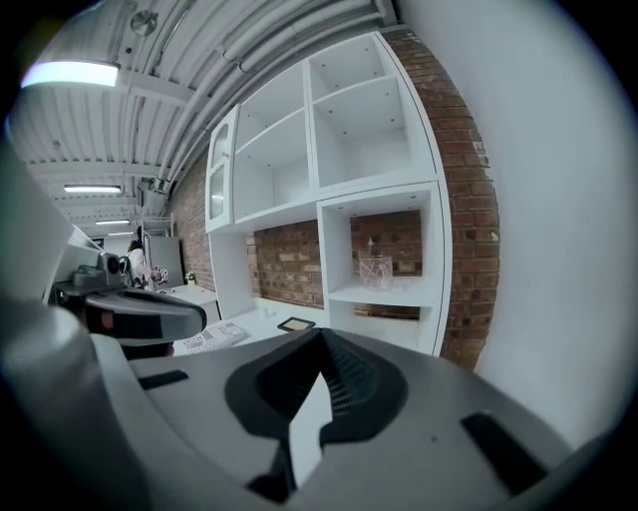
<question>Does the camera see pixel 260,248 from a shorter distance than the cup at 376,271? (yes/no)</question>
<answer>no</answer>
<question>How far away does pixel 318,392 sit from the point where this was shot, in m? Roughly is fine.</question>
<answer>It's roughly 0.34 meters from the lens.</answer>
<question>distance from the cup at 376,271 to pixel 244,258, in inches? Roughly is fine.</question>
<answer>That's roughly 34 inches.</answer>
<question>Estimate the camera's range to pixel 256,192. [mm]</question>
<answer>That's 686 millimeters.</answer>
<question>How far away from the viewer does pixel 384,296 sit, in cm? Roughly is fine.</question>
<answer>I'd say 34 centimeters.</answer>
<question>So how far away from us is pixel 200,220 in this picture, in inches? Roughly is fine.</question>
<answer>It's 61 inches away.</answer>
